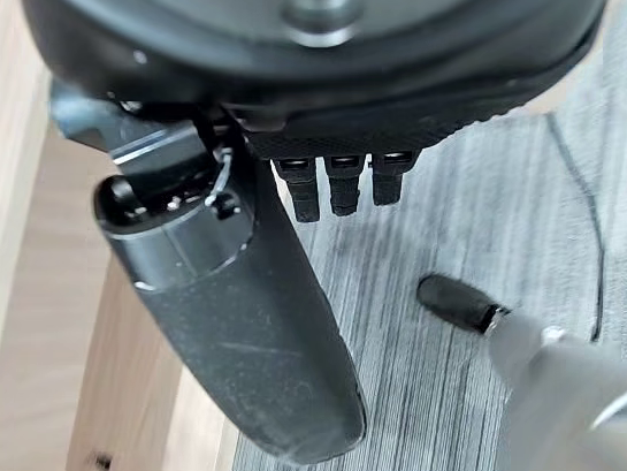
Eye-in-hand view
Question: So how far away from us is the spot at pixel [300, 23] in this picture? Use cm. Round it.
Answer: 4 centimeters, roughly.

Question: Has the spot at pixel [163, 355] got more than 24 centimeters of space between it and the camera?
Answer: yes

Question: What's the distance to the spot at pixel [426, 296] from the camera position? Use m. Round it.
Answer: Its depth is about 0.56 meters.

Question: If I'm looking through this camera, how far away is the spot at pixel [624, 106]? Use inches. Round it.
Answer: The depth is 21 inches.

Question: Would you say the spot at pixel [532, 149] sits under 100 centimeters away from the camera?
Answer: yes

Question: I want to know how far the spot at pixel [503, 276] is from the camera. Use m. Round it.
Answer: Estimated at 0.55 meters.

